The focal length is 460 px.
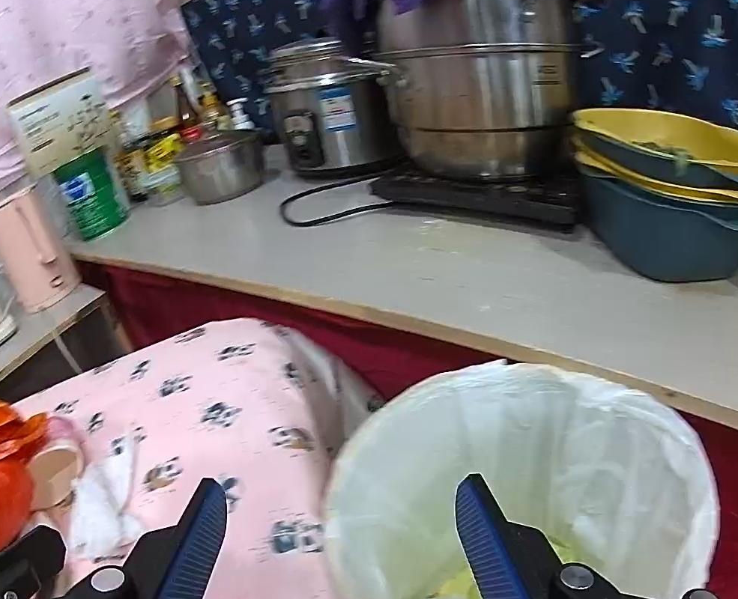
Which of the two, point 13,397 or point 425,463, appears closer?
point 425,463

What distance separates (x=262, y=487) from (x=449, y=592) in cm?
20.4

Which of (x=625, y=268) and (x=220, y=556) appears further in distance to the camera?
(x=625, y=268)

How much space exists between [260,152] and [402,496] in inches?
28.61

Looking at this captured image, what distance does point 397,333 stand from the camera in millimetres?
524

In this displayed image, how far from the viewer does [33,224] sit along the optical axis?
2.302ft

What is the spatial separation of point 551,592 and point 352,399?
0.522 metres

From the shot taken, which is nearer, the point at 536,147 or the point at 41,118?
the point at 536,147

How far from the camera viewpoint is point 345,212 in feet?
2.103

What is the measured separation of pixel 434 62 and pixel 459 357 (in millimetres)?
338

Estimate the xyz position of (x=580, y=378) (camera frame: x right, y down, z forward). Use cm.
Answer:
(16.0, 5.5, 32.2)

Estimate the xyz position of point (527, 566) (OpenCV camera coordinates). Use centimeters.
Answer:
(3.2, 5.1, 7.6)

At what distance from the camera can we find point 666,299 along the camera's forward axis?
1.252 feet

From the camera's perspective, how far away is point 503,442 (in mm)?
378

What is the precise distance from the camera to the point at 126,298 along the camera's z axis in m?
0.932

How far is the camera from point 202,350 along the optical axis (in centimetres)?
46.8

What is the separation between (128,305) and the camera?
943mm

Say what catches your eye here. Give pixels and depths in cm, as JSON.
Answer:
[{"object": "pink panda cloth", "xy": [219, 409], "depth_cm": 38.2}, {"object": "white tissue", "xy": [106, 499], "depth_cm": 29.4}, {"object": "steel pot", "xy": [481, 87], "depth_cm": 48.9}, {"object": "counter", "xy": [488, 289], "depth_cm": 43.2}, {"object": "small tan cup", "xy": [58, 465], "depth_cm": 31.3}, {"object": "white-lined trash bin", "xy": [526, 439], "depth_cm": 37.0}]
